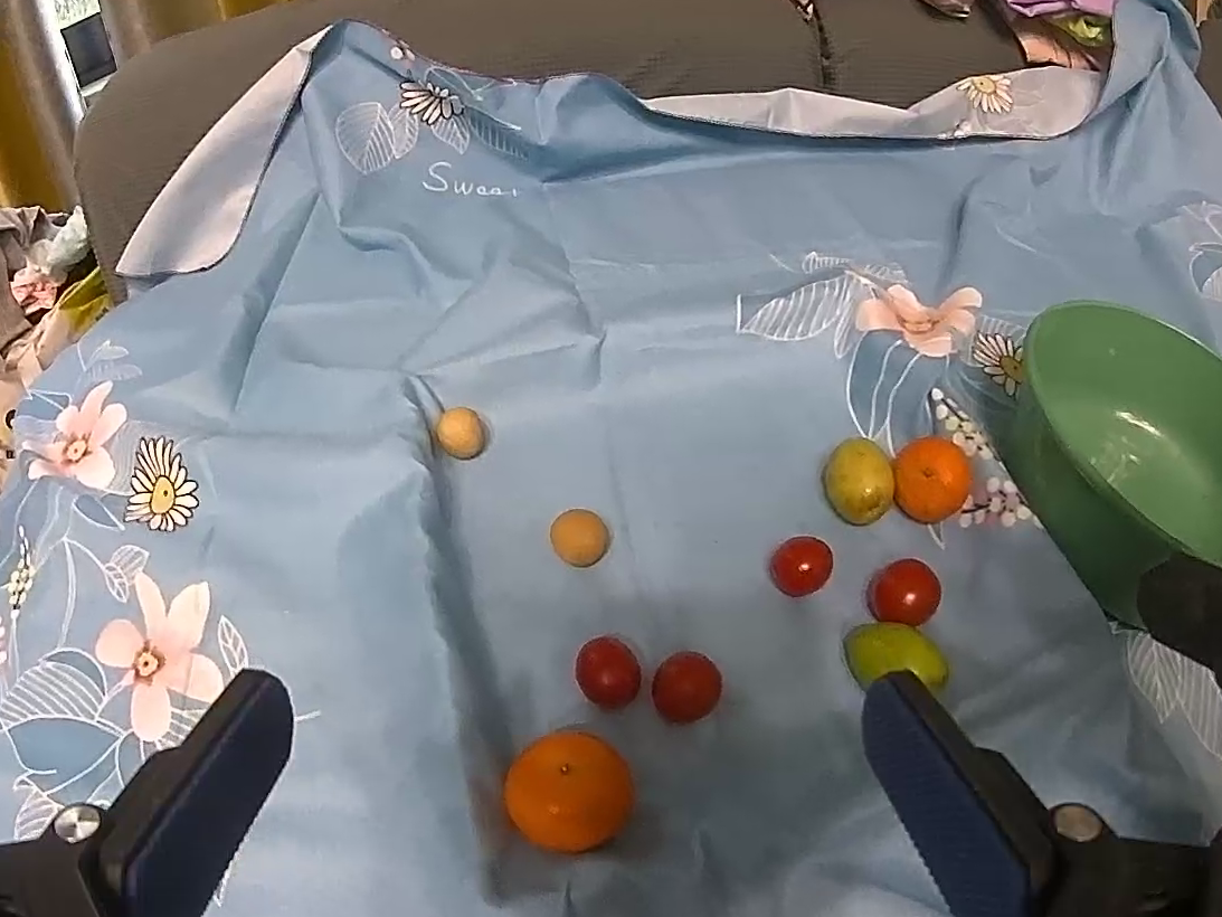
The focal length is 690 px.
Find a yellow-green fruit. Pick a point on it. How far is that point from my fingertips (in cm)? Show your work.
Where the fingertips would meet: at (584, 660), depth ≈ 13.1 cm
Yellow-green fruit: at (859, 479), depth ≈ 31.0 cm
Forward = object depth − fingertip depth = 31.0 − 13.1 = 17.9 cm
Right of the fingertips ≈ 13.1 cm
Down from the fingertips ≈ -3.6 cm
Straight-line distance = √(forward² + right² + down²) = √(17.9² + 13.1² + (-3.6)²) = 22.5 cm
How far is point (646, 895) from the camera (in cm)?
20.4
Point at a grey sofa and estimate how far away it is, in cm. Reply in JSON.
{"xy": [695, 30], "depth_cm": 55.1}
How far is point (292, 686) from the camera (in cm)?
28.0
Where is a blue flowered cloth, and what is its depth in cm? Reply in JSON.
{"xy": [641, 287], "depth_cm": 44.5}
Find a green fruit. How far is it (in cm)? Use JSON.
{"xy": [894, 651], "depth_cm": 25.1}
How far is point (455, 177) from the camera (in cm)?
56.6
